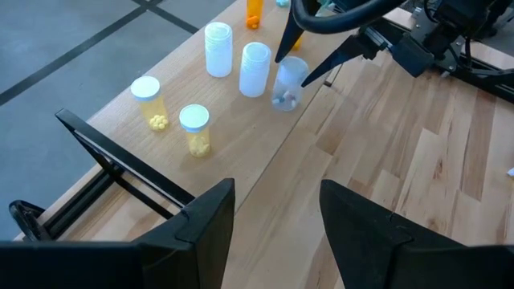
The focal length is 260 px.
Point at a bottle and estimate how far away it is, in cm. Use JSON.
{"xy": [145, 87], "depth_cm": 24.5}
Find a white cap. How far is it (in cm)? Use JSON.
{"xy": [193, 116], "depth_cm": 23.3}
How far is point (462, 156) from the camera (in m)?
0.507
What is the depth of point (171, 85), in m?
0.325
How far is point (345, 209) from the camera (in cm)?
8.2
